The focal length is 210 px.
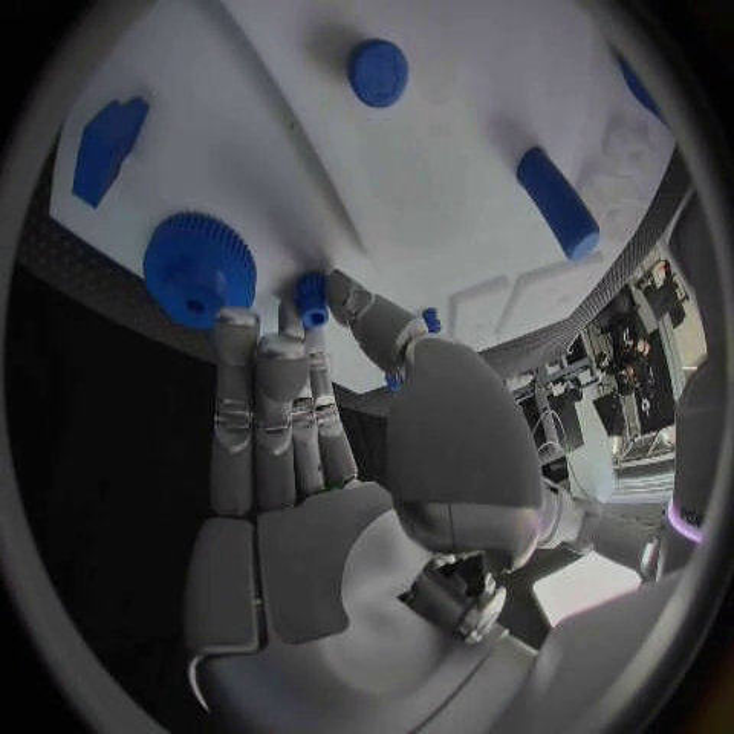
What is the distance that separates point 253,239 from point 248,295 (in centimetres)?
2.4

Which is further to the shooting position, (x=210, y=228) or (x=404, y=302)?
(x=404, y=302)

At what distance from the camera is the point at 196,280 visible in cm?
7.0

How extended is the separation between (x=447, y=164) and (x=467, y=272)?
8.2 centimetres

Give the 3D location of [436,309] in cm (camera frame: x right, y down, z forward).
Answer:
(6.6, -4.0, 16.9)

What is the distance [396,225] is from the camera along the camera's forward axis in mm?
86

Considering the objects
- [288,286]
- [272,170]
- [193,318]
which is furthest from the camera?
[288,286]

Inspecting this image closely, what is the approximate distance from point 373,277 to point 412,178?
62 millimetres

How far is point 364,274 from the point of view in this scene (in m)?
0.122

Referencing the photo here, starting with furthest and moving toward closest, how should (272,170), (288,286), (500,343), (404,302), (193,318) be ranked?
(500,343) > (404,302) > (288,286) > (193,318) > (272,170)

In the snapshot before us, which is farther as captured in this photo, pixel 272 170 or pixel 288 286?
pixel 288 286

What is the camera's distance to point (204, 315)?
88mm

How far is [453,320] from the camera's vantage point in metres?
0.180

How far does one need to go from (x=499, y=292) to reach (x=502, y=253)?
39mm

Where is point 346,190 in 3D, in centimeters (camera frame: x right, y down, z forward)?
(-0.6, -5.4, 6.7)

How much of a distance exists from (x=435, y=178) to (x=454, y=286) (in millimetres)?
89

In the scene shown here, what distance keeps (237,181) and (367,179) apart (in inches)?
2.02

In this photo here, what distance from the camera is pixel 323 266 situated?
0.110 meters

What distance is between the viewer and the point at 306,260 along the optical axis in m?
0.104

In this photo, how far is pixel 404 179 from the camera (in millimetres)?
67

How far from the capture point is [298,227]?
0.086 m

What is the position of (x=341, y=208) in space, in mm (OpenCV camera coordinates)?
(-9, -57, 82)

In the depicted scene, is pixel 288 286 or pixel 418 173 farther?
pixel 288 286
